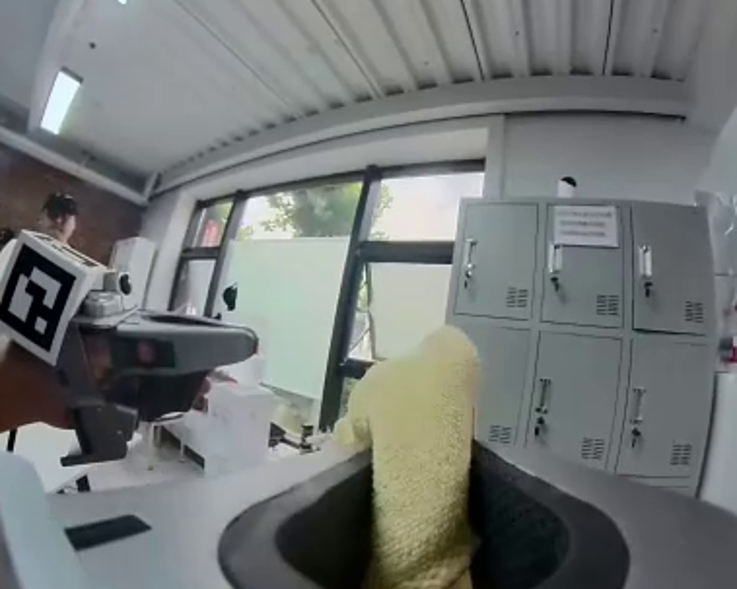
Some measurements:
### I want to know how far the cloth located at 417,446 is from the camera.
Around 3.1 inches

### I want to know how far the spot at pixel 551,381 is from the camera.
Around 30.3 inches

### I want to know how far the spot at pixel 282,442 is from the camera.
Around 84.0 inches

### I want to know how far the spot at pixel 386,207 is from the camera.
Around 87.9 inches

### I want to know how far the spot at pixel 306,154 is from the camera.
Around 93.4 inches

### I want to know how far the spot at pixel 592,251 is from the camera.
Around 30.6 inches

